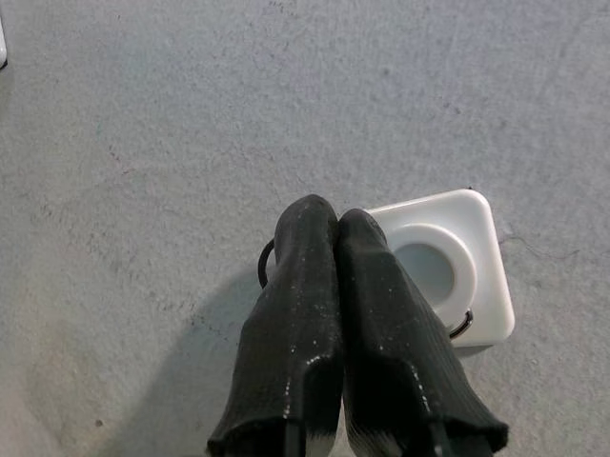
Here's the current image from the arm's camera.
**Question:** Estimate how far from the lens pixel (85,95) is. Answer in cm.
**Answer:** ~16.0 cm

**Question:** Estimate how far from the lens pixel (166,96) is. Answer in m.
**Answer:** ~0.143 m

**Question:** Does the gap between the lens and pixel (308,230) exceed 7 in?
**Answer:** no

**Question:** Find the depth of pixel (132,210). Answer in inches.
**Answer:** ~6.0 in

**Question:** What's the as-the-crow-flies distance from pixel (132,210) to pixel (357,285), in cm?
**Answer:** ~11.3 cm

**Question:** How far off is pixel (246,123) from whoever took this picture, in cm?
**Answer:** ~12.9 cm

